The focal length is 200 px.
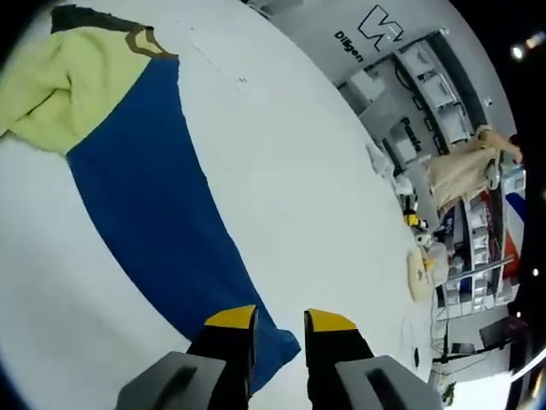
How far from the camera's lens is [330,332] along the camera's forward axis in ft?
0.25

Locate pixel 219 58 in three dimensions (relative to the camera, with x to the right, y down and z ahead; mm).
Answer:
(-103, -283, 302)

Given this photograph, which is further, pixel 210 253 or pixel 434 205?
pixel 434 205

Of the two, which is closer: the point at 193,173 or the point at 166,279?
the point at 166,279

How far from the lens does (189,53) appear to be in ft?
0.84

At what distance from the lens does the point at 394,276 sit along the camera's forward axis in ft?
1.53

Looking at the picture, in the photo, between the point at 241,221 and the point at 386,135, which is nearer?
the point at 241,221

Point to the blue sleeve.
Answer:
(160, 207)

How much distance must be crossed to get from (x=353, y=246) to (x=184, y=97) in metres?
0.38

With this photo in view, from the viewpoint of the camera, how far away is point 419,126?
5.902ft

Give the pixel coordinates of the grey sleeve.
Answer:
(78,18)

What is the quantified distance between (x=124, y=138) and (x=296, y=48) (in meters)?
0.81

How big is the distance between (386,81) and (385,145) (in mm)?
862

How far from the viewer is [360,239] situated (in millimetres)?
387

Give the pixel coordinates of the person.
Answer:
(460,174)

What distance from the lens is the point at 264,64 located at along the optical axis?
40.0cm

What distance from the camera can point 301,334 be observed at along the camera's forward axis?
214 mm

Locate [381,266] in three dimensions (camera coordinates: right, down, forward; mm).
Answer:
(264, 146, 422)

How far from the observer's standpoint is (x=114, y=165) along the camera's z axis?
144mm

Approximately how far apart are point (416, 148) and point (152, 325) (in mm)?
2749
